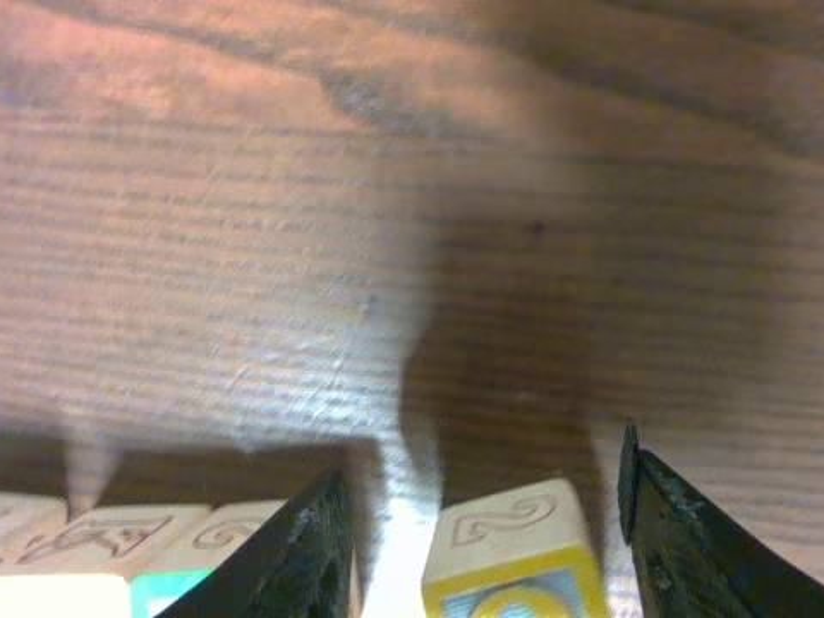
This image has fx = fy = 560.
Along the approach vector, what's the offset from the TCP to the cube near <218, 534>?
0.9 centimetres
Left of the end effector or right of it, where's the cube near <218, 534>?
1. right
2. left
2.
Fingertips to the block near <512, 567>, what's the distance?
1.1 centimetres
